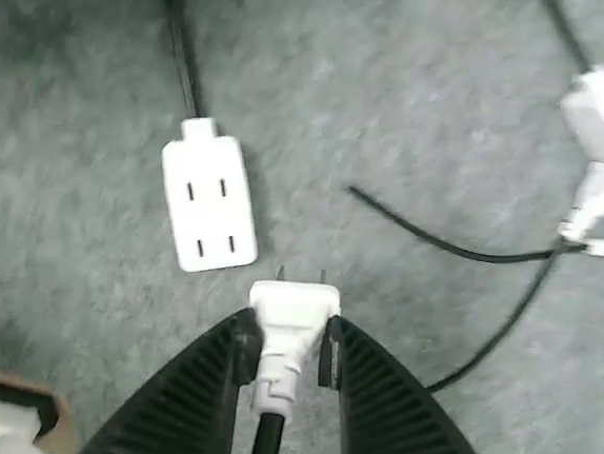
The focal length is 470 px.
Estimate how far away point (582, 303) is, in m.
0.249
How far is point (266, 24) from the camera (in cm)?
18.3
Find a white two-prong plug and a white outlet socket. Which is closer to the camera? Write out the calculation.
White two-prong plug: pixel (294, 306), depth ≈ 12.5 cm
White outlet socket: pixel (209, 205), depth ≈ 17.7 cm
Compare the depths: 12.5 < 17.7
Answer: white two-prong plug
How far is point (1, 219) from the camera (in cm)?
18.2
